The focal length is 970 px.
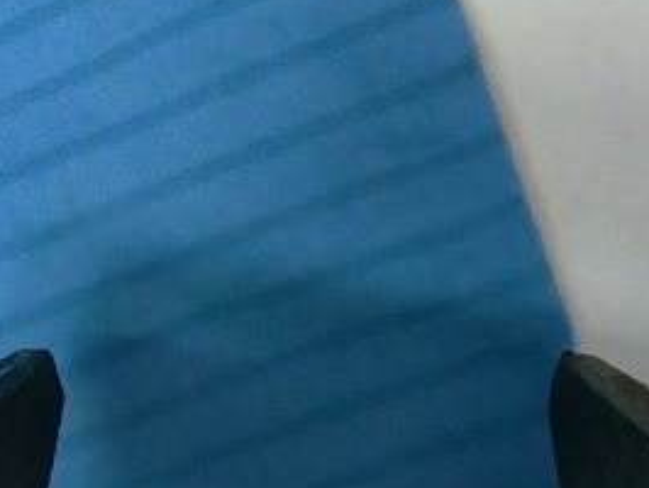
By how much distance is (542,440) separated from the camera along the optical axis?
0.525ft

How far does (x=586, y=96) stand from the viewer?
0.507 ft

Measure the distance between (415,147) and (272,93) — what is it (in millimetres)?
25

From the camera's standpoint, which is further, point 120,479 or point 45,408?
point 120,479

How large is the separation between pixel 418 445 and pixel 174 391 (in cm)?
4.2

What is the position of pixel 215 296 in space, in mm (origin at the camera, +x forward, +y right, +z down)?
(161, -18, 9)

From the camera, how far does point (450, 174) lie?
152 mm

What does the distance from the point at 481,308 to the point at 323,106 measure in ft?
0.136

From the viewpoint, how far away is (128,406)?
166mm

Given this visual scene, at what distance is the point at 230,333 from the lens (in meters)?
0.162

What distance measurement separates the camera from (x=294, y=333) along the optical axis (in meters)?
0.161

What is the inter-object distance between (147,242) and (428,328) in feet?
0.160

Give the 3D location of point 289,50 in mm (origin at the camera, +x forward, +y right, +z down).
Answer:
(153, -6, -31)

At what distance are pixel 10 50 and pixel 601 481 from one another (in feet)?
0.372

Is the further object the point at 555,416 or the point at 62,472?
the point at 62,472

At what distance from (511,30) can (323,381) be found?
65mm

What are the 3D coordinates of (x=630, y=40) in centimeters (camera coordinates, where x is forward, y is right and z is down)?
(15.2, 4.8, -3.2)

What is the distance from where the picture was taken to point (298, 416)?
16.3 cm

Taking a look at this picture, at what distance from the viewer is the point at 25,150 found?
161 millimetres

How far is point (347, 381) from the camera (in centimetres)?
16.2

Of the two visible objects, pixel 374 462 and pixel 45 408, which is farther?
pixel 374 462
